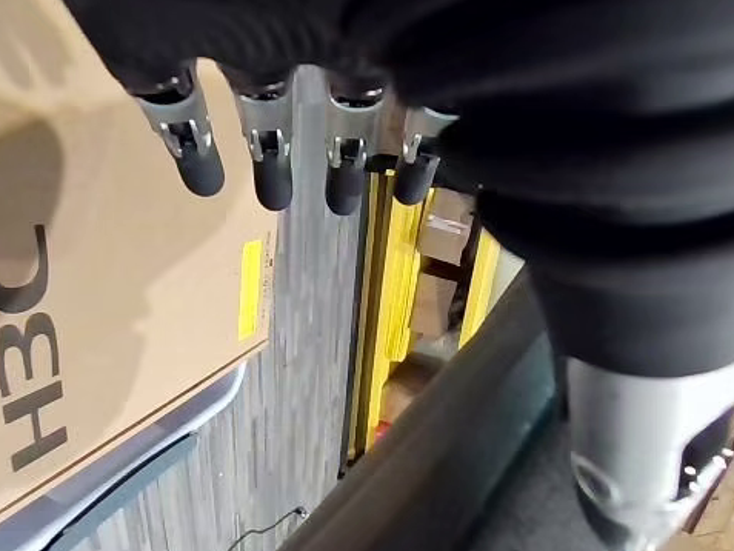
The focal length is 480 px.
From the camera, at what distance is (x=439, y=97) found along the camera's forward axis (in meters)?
0.07

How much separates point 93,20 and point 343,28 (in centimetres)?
4.6

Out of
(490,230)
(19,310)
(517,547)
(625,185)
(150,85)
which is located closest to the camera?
(625,185)

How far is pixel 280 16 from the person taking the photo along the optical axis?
0.07 meters

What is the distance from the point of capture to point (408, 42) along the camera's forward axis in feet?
0.21

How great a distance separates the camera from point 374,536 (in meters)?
0.12

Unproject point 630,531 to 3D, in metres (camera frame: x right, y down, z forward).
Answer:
(0.058, 0.057, 0.107)

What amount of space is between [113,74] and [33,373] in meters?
0.27

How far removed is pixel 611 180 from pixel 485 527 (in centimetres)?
10.6

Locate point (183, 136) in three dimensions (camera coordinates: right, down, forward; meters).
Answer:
(-0.054, -0.041, 0.141)

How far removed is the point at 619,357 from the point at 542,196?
0.03m

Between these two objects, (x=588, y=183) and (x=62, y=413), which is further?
(x=62, y=413)

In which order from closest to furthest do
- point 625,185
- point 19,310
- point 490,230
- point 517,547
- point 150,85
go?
point 625,185
point 490,230
point 150,85
point 517,547
point 19,310

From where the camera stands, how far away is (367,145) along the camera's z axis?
0.17 metres

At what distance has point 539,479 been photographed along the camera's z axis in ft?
0.46

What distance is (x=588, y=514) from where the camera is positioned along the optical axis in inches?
4.65

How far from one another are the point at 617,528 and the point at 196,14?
133 millimetres

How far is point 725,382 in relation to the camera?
0.246ft

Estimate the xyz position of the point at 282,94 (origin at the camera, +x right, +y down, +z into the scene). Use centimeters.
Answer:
(-2.4, -5.0, 13.5)

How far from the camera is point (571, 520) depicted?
13.4 cm

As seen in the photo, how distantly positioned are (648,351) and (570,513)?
0.283 ft

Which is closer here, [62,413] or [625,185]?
[625,185]

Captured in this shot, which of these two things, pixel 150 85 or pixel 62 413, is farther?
pixel 62 413
